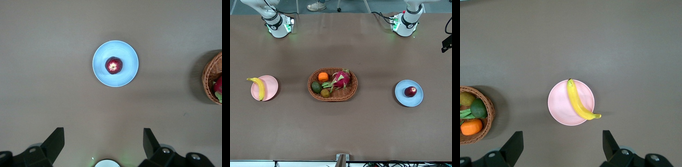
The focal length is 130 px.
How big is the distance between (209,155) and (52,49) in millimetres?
933

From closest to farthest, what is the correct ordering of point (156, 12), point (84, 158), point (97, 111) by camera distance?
point (156, 12) → point (97, 111) → point (84, 158)

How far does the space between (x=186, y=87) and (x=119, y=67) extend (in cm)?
33.8

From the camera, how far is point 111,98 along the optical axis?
63.9 cm

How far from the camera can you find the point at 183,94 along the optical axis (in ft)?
2.065

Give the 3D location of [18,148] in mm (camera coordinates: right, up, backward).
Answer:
(-494, -336, -704)

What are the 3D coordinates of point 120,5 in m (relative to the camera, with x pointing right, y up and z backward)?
(0.034, 0.332, -0.557)

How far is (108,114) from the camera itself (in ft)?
2.149

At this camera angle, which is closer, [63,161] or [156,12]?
[156,12]

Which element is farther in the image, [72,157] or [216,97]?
[72,157]

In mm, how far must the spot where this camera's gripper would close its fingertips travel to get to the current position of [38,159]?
85

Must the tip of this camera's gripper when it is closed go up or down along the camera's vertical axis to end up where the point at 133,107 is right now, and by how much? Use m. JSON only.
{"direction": "down", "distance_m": 0.048}

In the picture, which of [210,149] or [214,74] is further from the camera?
[210,149]

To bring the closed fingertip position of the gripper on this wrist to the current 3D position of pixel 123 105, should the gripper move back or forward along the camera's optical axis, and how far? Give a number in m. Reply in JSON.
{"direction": "forward", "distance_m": 0.481}

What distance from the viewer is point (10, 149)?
2.316 feet

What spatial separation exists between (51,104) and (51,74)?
14.5cm

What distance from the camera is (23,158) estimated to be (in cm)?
9.7

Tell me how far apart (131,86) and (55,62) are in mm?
367

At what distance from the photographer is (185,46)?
0.585 metres

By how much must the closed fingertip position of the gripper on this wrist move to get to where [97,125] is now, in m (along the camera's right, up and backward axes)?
(-0.063, -0.140, -0.504)

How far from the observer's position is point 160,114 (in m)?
0.650

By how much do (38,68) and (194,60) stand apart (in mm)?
711

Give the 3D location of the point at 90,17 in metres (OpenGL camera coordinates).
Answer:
(-0.093, 0.289, -0.569)

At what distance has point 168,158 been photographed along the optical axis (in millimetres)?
96

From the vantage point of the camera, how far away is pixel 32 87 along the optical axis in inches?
25.06

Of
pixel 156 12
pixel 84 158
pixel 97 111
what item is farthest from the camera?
pixel 84 158

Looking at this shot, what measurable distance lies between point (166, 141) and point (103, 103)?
37.2 cm
